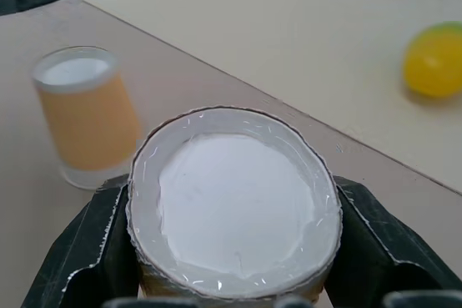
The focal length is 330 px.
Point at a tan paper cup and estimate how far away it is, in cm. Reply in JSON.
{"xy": [234, 212], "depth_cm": 7.4}
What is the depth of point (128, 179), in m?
0.079
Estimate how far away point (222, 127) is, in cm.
8.9
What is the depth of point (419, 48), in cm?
30.8
